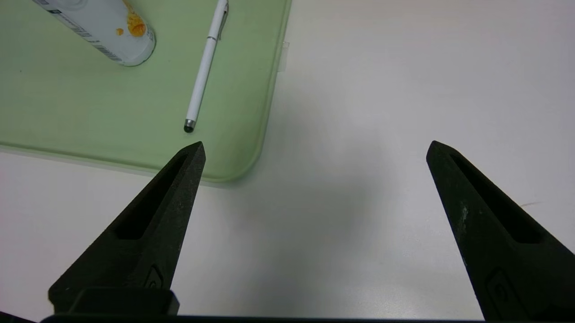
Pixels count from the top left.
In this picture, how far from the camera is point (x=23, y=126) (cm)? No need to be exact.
About 30 centimetres.
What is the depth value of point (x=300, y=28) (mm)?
About 270 millimetres.
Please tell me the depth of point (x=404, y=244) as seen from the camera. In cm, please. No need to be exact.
About 21 centimetres.
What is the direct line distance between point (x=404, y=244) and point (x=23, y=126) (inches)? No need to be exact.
About 15 inches.
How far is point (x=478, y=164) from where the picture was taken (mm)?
About 218 millimetres.
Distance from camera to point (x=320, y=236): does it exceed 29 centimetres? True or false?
False.
